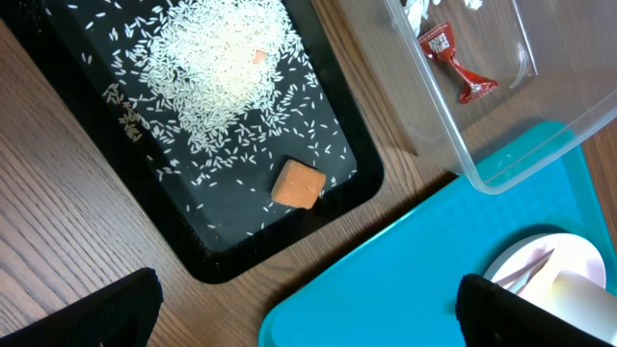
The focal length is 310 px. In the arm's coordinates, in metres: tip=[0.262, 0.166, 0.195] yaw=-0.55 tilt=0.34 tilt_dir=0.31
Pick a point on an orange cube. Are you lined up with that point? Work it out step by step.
Orange cube: pixel (296, 183)
Spot straight below the gripper: (258, 168)
Error right in the picture: about 0.031 m
Error up in the picture: about -0.010 m
Picture right, in the arm's axes = (cos(yaw), sin(yaw)) = (cos(-0.55), sin(-0.55)) = (0.853, -0.523)
Picture up, in the arm's axes = (-sin(yaw), cos(yaw)) = (0.523, 0.853)
Move = error right * picture right + error up * picture up = 0.031 * (0.853, -0.523) + (-0.010) * (0.523, 0.853) = (0.021, -0.025) m
Goal = tip + move = (0.262, 0.166) + (0.021, -0.025) = (0.283, 0.141) m
Length of the move = sqrt(0.021^2 + (-0.025)^2) = 0.033 m
Lined up (within 0.02 m)? 0.033 >= 0.02, so no
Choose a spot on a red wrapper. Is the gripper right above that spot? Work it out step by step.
Red wrapper: pixel (461, 70)
Spot straight below the gripper: (258, 168)
Error right in the picture: about 0.188 m
Error up in the picture: about 0.092 m
Picture right, in the arm's axes = (cos(yaw), sin(yaw)) = (cos(-0.55), sin(-0.55)) = (0.853, -0.523)
Picture up, in the arm's axes = (-sin(yaw), cos(yaw)) = (0.523, 0.853)
Move = error right * picture right + error up * picture up = 0.188 * (0.853, -0.523) + 0.092 * (0.523, 0.853) = (0.208, -0.020) m
Goal = tip + move = (0.262, 0.166) + (0.208, -0.020) = (0.470, 0.146) m
Length of the move = sqrt(0.208^2 + (-0.020)^2) = 0.209 m
Lined up (within 0.02 m)? 0.209 >= 0.02, so no
